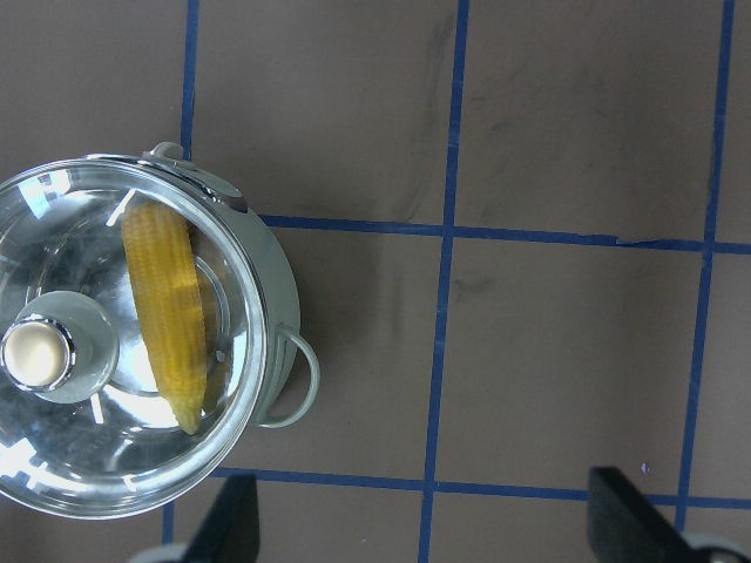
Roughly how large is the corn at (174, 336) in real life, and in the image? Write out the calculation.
Physical size ≈ 17.0 cm
Endpoints: (148, 203), (193, 433)
Size in pixels = √((193 - 148)² + (433 - 203)²) = 234 px
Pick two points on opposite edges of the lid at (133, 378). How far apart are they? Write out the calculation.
Physical size ≈ 24.3 cm
Endpoints: (133, 157), (133, 513)
Size in pixels = 513 - 157 = 356 px
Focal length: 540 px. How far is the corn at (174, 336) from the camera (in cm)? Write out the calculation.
Depth = focal length × physical size / size in pixels = 540 × 17.0 / 234 = 39.2 cm
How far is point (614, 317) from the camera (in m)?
0.487
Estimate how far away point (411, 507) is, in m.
0.502
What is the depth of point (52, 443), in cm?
39.6
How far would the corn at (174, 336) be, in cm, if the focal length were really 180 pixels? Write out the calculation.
Depth = focal length × physical size / size in pixels = 180 × 17.0 / 234 = 13.1 cm
